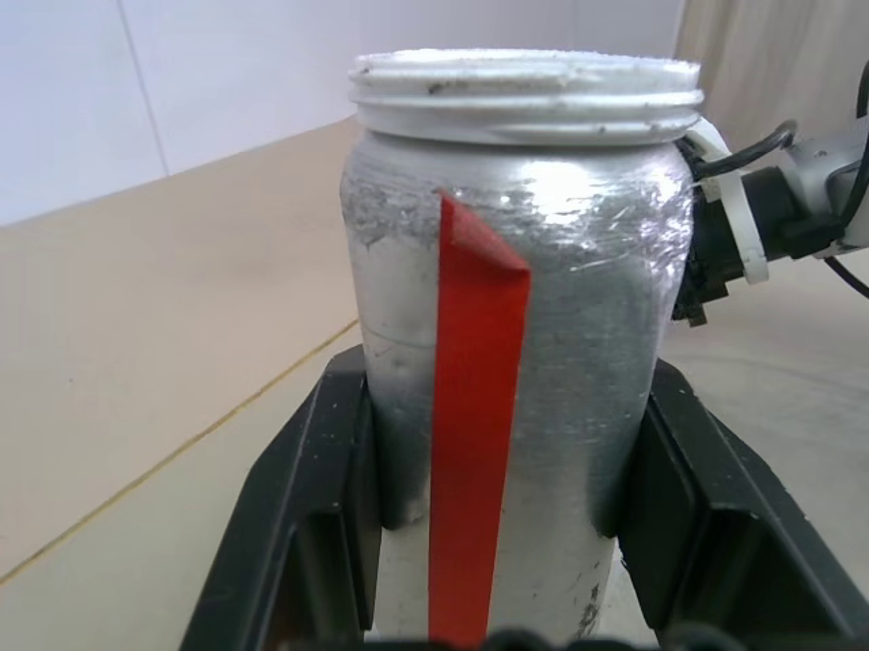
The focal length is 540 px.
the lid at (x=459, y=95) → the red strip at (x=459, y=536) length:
0.05 m
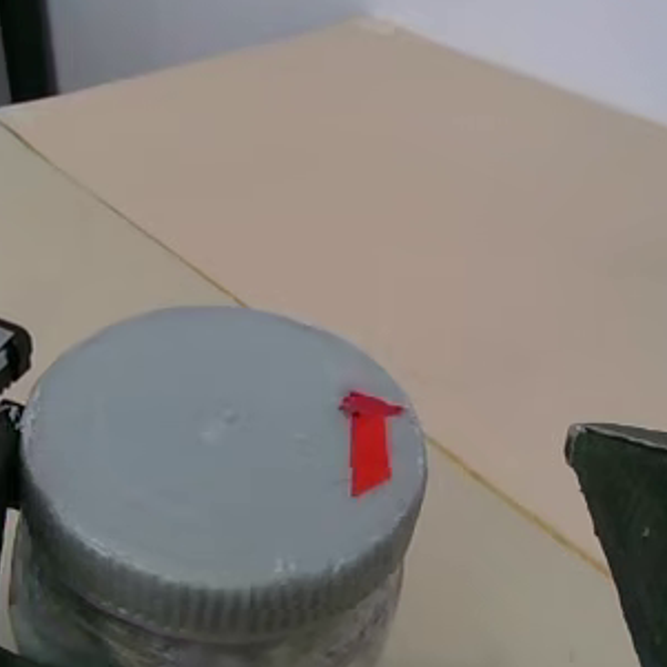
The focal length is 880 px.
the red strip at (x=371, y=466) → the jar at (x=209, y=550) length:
0.02 m
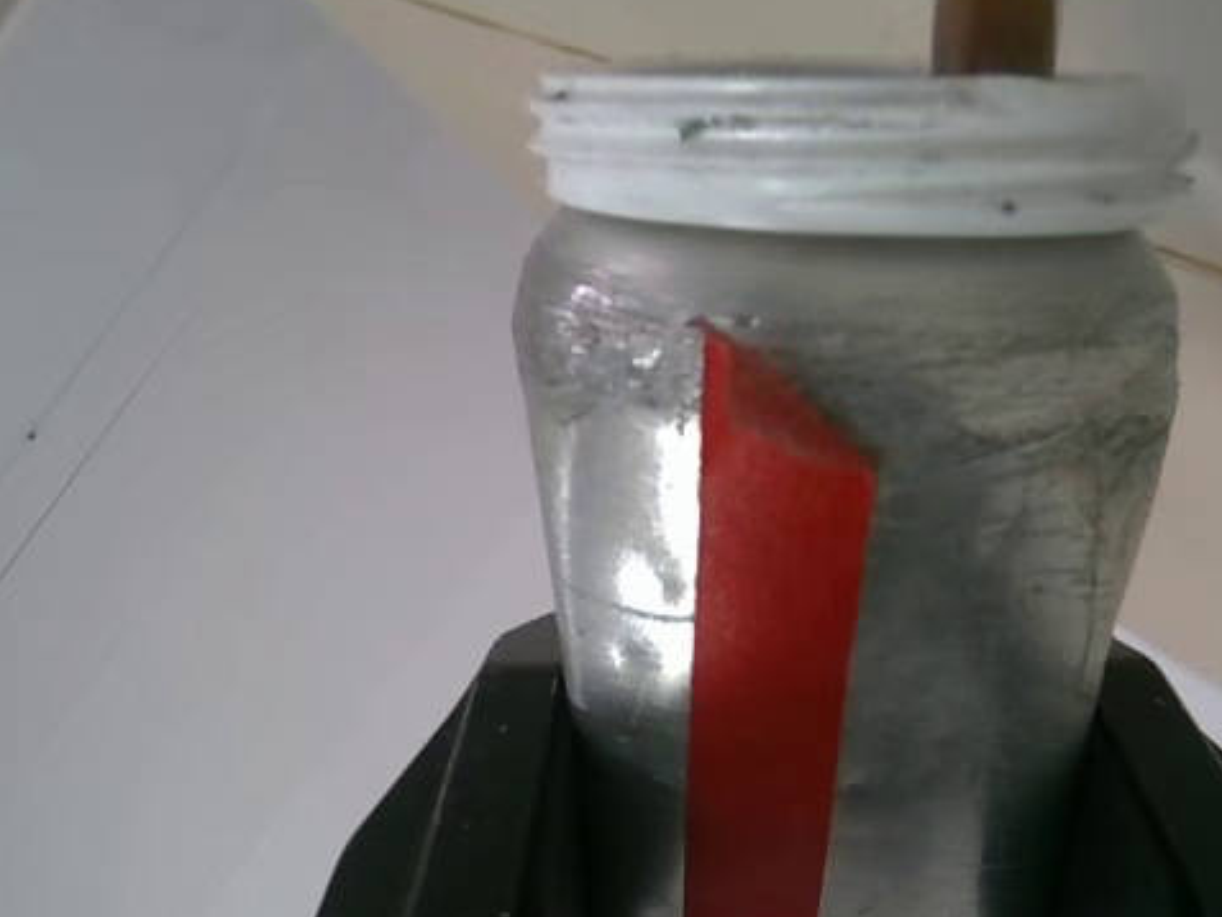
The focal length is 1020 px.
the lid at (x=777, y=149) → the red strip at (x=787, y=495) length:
0.02 m
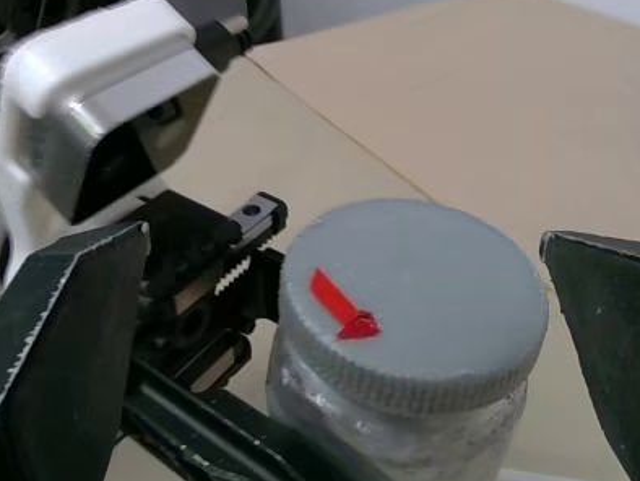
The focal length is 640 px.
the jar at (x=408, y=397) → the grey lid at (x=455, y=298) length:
0.02 m
